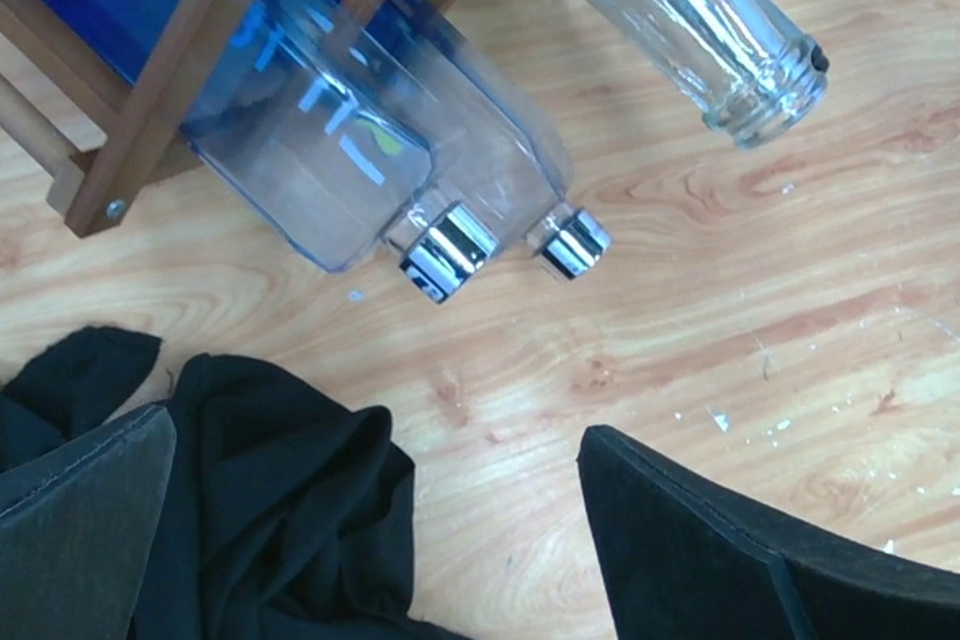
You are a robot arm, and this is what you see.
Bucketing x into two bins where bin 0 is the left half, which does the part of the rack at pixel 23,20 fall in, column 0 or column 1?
Column 0
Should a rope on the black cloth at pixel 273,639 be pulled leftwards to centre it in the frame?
No
